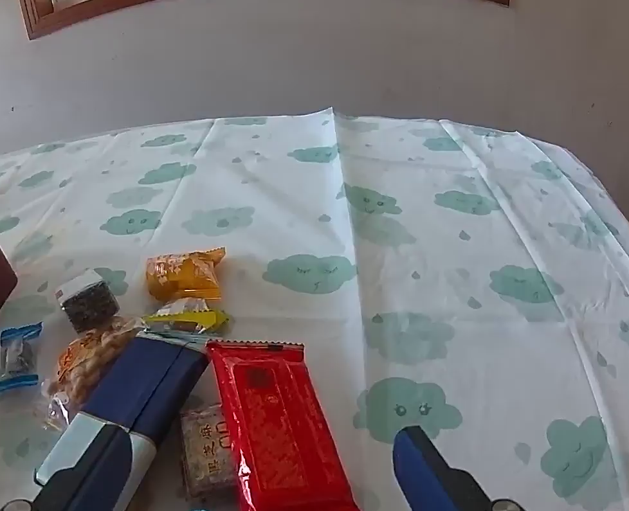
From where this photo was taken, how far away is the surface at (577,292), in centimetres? Seen from the camera, the surface at (577,292) lies at a depth of 29.5 centimetres.
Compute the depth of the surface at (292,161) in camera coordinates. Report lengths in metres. The surface at (292,161) appears at a camera distance of 0.454 metres.
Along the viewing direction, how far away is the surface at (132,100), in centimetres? From the lens, the surface at (132,100) is about 116.3 centimetres away.
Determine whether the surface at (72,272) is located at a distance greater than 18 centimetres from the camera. yes
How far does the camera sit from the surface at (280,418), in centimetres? The distance from the camera to the surface at (280,418) is 18.4 centimetres.
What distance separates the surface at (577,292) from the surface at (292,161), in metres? The surface at (292,161) lies at a distance from the surface at (577,292) of about 0.331 metres.
